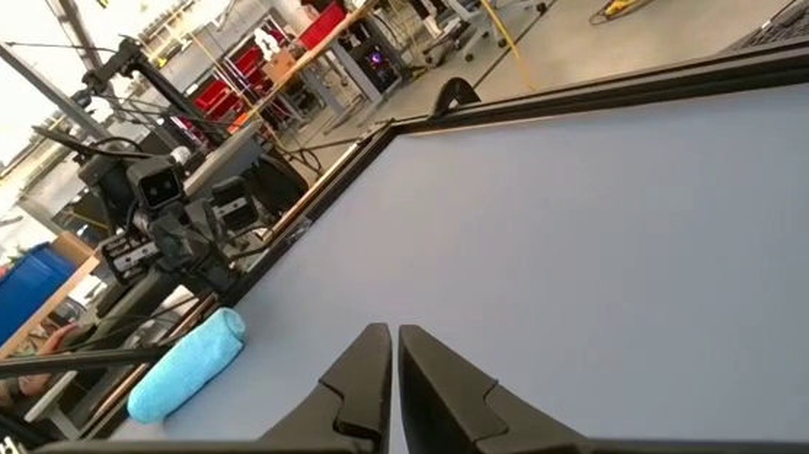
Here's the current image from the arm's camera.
Does the width of the towel near (202, 354) exceed 3cm?
yes
